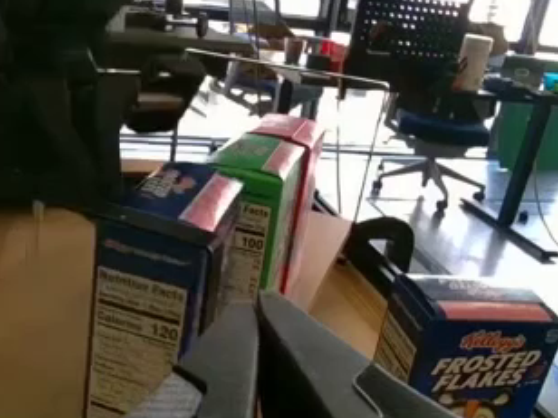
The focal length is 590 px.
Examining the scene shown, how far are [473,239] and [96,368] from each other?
3.117m

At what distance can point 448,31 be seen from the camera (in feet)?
7.895

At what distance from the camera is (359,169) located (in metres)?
3.681

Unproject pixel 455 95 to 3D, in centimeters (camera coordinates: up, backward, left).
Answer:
(48.0, -259.4, -73.1)

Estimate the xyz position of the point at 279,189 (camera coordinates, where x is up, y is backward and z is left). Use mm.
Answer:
(10, -291, 1)

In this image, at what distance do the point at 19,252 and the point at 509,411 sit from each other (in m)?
0.409

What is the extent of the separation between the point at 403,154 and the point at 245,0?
131.3 centimetres

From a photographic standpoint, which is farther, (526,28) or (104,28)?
(526,28)

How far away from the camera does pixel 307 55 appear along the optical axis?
2.590m

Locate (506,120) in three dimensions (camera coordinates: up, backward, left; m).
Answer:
(0.537, -3.770, -1.358)

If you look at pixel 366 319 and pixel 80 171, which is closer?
pixel 80 171

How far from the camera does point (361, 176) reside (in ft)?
11.843

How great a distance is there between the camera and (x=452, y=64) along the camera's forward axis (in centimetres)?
247.1

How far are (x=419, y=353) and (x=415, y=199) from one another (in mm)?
3380

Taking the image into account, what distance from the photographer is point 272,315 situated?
0.303ft

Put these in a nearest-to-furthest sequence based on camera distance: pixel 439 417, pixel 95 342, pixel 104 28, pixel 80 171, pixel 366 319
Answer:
pixel 439 417 → pixel 95 342 → pixel 80 171 → pixel 104 28 → pixel 366 319

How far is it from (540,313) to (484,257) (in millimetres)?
2791

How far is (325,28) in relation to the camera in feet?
11.878

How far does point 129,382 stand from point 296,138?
17.9cm

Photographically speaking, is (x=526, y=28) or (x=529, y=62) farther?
(x=526, y=28)

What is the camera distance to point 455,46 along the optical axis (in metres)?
2.442

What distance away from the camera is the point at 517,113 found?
369.9cm

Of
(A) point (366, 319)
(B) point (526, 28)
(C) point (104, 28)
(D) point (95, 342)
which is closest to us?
(D) point (95, 342)
